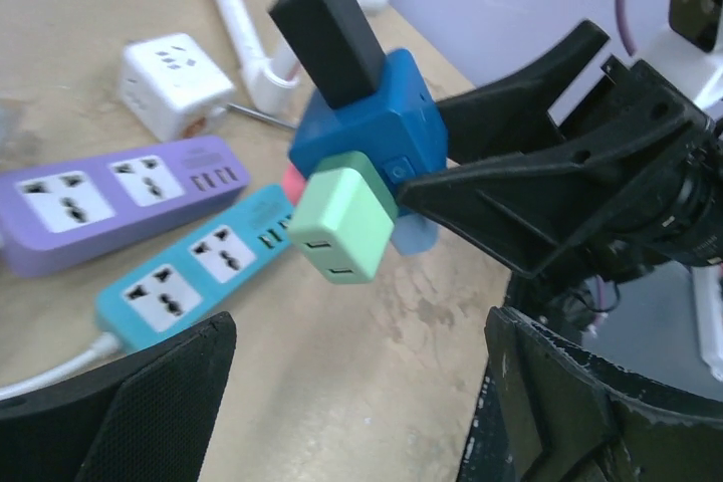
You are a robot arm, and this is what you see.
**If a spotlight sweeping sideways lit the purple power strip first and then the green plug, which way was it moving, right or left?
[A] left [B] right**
B

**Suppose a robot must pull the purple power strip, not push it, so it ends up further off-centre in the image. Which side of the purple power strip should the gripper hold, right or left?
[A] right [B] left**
B

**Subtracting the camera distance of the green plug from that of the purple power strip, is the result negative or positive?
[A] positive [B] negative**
A

